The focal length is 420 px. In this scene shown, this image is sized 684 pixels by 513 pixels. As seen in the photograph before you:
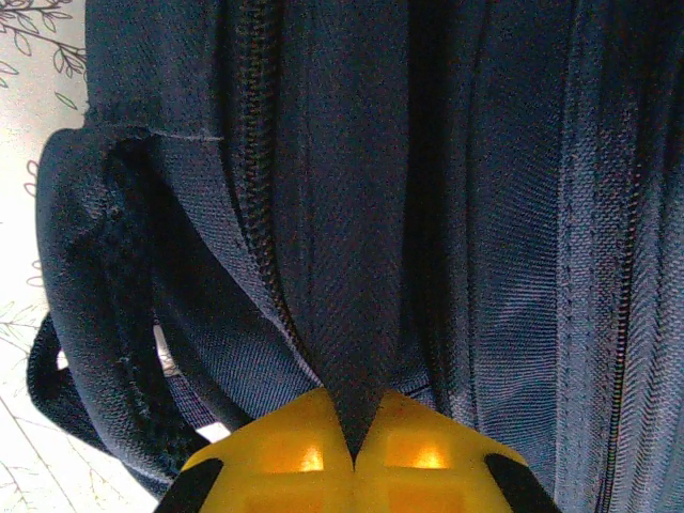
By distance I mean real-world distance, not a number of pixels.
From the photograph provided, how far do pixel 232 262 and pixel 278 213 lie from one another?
0.048 feet

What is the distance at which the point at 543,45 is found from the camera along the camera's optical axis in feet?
0.284

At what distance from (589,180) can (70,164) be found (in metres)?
0.109

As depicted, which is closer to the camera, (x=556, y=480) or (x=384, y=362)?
(x=384, y=362)

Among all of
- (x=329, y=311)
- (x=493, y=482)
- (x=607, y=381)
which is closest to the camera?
(x=493, y=482)

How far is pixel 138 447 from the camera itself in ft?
0.291

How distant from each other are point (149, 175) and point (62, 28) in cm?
5.4

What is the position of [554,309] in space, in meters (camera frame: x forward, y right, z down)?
(0.100, 0.050, 0.013)

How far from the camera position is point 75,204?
82 mm

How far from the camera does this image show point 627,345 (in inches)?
3.90

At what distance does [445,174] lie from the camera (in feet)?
0.306

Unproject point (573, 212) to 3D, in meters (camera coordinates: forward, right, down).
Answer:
(0.093, 0.051, -0.010)

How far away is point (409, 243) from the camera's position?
9.9 cm

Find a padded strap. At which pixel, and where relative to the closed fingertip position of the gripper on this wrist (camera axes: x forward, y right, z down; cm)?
(91,322), offset (-0.9, -5.4, -2.1)

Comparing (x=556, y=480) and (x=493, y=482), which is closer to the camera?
(x=493, y=482)

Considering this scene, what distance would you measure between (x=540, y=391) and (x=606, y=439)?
2.3cm

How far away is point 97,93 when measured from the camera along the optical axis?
3.46 inches

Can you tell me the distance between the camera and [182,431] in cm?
9.5
